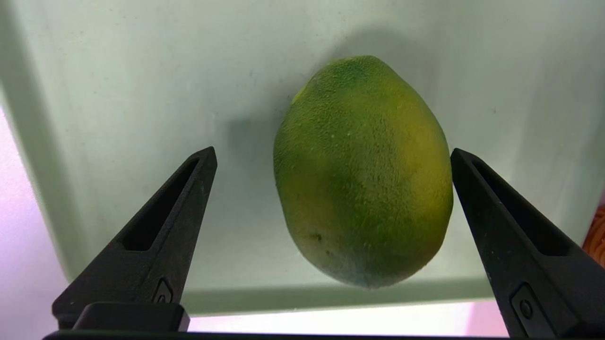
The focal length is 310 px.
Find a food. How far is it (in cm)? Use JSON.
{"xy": [362, 172], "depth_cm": 8.6}
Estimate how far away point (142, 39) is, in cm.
12.3
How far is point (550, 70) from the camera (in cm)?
14.2
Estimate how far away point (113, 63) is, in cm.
12.6
